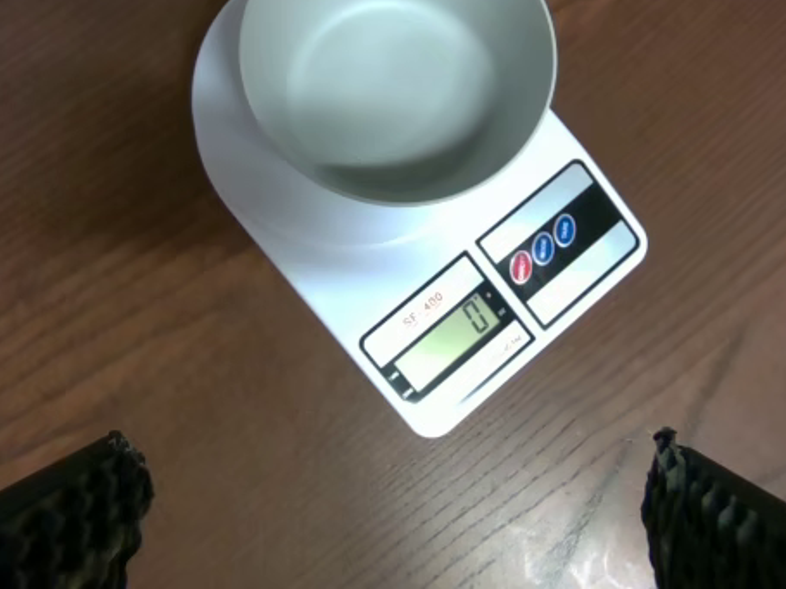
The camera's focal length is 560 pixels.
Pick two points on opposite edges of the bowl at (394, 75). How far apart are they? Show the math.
Real size ≈ 11.7 cm
Opposite edges: (240, 86), (551, 86)
Apparent size = 551 − 240 = 311 px
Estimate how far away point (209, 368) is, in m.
0.273
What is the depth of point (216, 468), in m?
0.269
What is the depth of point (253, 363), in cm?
27.5
